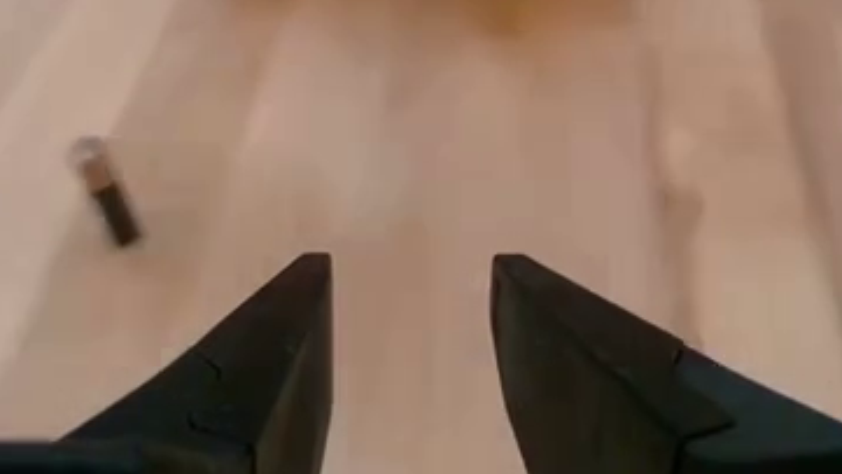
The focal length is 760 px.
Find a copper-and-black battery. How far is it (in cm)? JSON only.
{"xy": [92, 171], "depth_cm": 22.5}
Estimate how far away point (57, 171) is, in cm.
27.0
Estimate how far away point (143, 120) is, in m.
0.28
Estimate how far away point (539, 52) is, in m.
0.31
